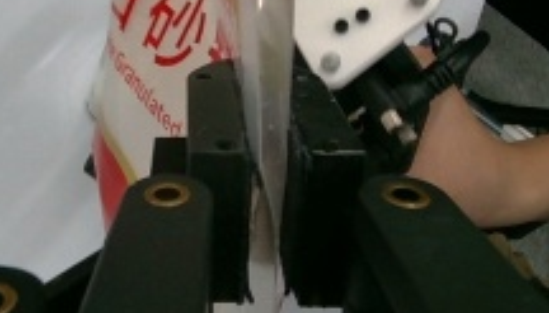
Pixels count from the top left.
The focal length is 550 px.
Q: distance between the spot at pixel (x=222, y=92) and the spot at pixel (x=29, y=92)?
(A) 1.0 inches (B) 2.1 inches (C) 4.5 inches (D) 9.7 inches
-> D
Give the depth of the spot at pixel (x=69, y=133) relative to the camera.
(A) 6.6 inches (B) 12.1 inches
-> B
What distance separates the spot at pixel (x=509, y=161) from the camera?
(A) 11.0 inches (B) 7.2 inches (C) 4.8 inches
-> A
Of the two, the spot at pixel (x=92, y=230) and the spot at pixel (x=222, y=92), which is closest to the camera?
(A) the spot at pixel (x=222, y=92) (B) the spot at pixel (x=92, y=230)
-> A
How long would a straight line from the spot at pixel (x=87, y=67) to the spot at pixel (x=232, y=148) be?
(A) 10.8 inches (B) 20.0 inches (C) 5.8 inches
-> A
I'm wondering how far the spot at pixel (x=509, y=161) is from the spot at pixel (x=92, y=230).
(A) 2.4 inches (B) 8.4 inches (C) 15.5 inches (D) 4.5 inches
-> B
